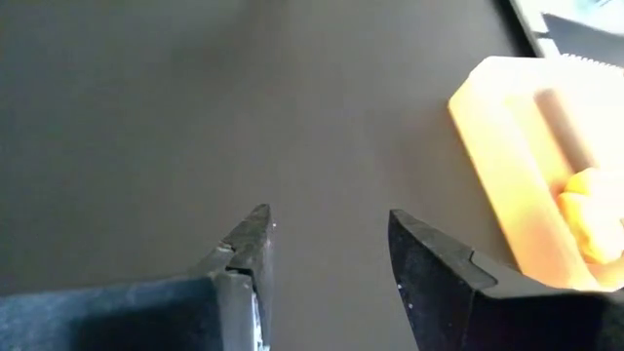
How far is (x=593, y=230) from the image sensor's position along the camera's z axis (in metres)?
0.342

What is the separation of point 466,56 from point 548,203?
25.7 cm

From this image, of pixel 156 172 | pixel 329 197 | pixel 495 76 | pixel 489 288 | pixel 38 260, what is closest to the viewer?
pixel 489 288

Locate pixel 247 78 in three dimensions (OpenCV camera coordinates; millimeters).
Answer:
(-67, -100, 324)

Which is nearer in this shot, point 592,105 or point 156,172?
point 156,172

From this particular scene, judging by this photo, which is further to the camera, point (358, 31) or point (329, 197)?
point (358, 31)

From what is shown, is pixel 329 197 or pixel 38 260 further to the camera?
pixel 329 197

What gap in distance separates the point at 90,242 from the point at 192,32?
0.222 metres

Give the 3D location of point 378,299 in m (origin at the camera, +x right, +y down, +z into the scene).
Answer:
(0.059, 0.109, 0.281)

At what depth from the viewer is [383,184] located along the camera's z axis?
1.076 ft

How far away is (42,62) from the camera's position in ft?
0.871

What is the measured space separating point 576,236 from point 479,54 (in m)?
0.287

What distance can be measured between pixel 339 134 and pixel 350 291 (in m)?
0.155

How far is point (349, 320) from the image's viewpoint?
0.873ft

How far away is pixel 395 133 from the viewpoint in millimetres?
361

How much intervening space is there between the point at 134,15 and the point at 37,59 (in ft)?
0.312

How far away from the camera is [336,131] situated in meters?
0.334

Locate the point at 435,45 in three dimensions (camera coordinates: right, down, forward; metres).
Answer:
(0.176, -0.187, 0.453)

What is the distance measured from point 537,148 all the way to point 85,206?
51.8 centimetres

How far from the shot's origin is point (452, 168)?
1.212 ft

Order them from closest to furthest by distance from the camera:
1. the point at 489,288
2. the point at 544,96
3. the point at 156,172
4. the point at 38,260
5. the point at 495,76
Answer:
the point at 489,288
the point at 38,260
the point at 156,172
the point at 495,76
the point at 544,96

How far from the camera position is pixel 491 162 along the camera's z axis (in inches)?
14.35

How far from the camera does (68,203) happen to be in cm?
23.2
